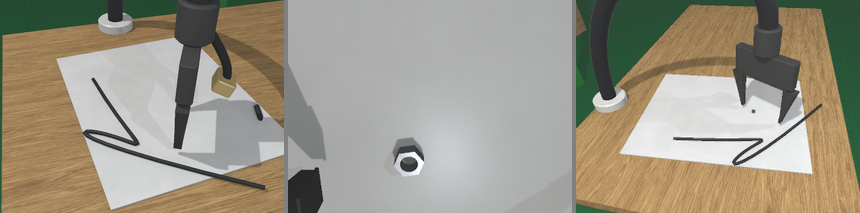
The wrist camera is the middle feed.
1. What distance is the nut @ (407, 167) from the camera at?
Somewhere near 9.4 cm.
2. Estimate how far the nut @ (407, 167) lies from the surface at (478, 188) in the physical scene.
Roughly 3.1 cm.
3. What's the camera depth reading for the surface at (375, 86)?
Somewhere near 8.5 cm.
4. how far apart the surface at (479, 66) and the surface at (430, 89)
Roughly 1.8 cm.
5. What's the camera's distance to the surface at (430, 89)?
I'd say 8.7 cm.
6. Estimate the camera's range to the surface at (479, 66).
Around 8.5 cm.
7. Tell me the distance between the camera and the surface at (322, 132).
Somewhere near 8.9 cm.
